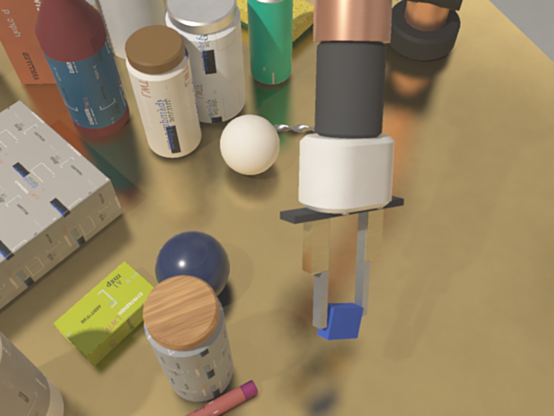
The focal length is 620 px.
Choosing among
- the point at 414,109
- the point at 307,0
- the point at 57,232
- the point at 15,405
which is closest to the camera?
the point at 15,405

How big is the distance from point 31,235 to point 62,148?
0.11 metres

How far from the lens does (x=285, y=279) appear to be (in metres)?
0.64

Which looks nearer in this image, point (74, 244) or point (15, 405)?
point (15, 405)

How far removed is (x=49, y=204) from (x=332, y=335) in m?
0.32

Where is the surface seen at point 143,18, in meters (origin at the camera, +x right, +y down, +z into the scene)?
(-0.165, -0.234, 0.761)

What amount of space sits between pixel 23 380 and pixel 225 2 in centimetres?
40.9

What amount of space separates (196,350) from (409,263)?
27.5cm

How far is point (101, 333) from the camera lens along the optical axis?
576 millimetres

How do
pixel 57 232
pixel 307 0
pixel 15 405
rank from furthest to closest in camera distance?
pixel 307 0
pixel 57 232
pixel 15 405

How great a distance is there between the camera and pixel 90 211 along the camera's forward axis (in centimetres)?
63.5

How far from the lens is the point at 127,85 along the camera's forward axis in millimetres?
785

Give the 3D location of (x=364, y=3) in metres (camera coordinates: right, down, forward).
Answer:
(0.058, -0.134, 0.405)

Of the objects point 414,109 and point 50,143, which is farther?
point 414,109

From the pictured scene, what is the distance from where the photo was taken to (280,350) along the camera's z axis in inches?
23.43

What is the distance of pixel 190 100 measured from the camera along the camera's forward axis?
2.169ft

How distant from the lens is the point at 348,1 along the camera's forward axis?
405 millimetres

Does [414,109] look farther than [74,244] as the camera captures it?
Yes

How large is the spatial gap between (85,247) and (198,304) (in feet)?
0.80

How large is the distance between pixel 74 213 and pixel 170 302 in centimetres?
20.6

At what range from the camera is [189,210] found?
0.68 m

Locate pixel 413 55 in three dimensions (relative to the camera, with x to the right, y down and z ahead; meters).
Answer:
(0.178, -0.198, 0.799)

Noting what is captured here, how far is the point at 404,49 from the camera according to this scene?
799 millimetres
